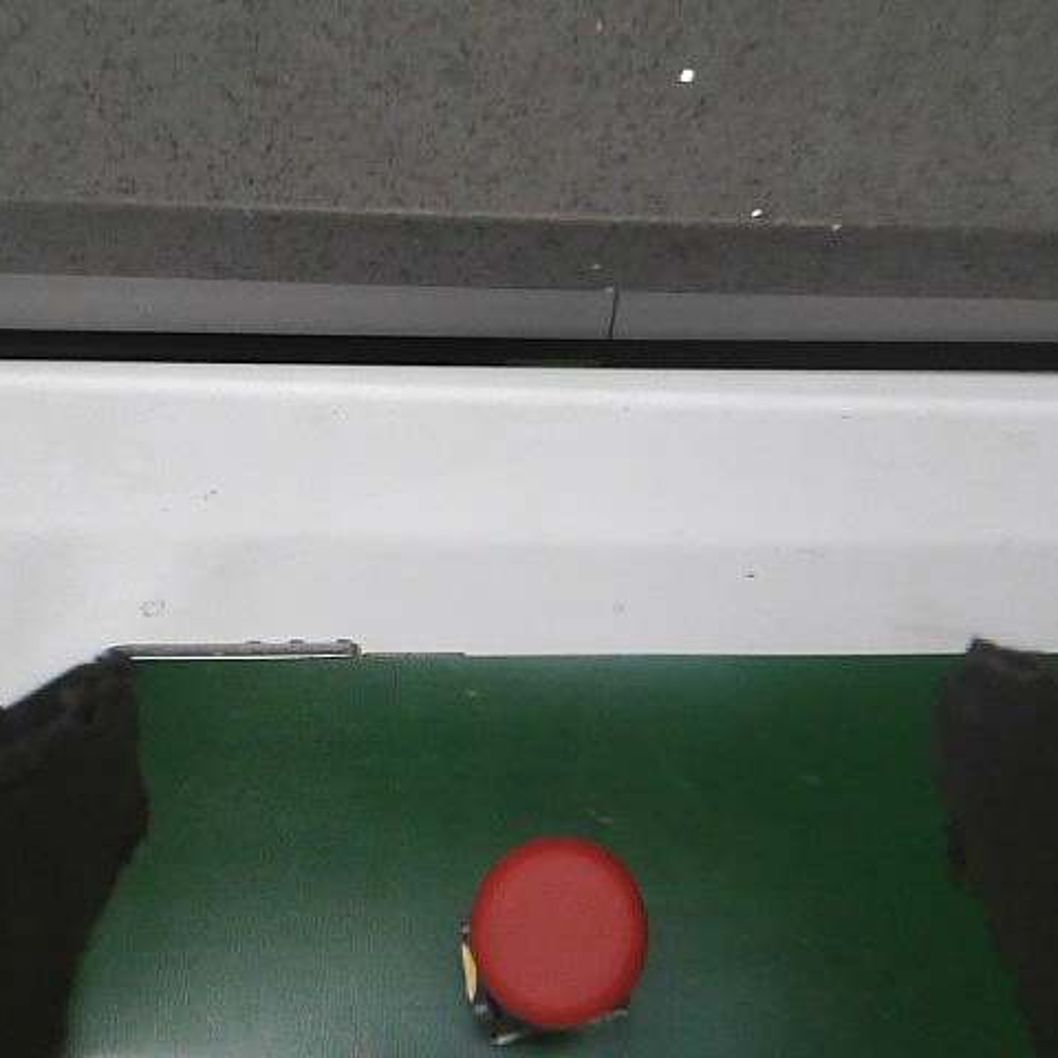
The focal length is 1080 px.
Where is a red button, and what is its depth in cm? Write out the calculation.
Pixel: (558, 909)
Edge pixels: (477, 959), (643, 904)
Size in pixels = √((643 - 477)² + (959 - 904)²) = 175 px
Real size ≈ 3.8 cm
Depth = focal length × real size / size in pixels = 1080 × 3.8 / 175 = 23.5 cm
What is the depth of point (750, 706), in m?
0.330
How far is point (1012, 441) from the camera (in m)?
0.467
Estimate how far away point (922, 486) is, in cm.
45.3
